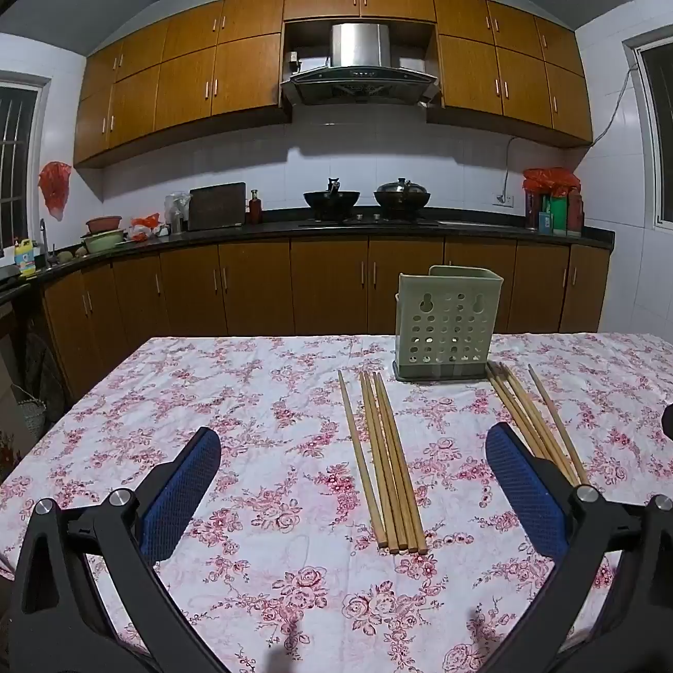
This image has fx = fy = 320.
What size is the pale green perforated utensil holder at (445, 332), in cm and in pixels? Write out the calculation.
Actual size ≈ 15.8 cm
Edge pixels: (445, 380), (450, 266)
Size in the image = √((450 − 445)² + (380 − 266)²) = 114 px
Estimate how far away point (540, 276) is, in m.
1.548
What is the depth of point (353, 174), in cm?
186.1
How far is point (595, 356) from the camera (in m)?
0.471
